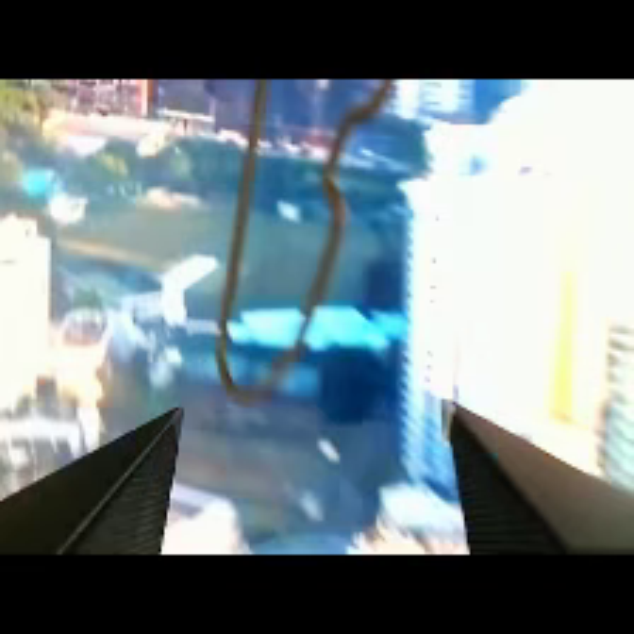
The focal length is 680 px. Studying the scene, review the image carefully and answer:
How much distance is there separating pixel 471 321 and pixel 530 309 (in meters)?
0.021

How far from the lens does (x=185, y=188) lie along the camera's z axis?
273 mm

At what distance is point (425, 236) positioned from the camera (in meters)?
0.250

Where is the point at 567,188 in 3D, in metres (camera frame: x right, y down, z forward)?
(0.095, -0.049, 0.238)

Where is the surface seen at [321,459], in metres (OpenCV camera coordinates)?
(0.010, 0.051, 0.264)

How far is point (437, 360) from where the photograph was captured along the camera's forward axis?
251 millimetres

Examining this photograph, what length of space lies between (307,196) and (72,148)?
0.103 metres

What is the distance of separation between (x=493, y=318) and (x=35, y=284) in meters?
0.188

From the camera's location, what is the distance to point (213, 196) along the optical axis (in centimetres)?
27.0

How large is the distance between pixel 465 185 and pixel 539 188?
0.025 metres

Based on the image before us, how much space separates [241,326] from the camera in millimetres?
270

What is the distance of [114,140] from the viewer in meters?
0.279

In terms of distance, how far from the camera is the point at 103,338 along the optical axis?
0.930 feet

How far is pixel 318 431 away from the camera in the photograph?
264 mm

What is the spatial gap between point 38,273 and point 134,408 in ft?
0.234

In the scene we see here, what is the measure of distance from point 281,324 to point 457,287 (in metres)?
0.068

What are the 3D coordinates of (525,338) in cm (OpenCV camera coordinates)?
(8.2, 0.4, 24.3)

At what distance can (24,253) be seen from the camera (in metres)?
0.289
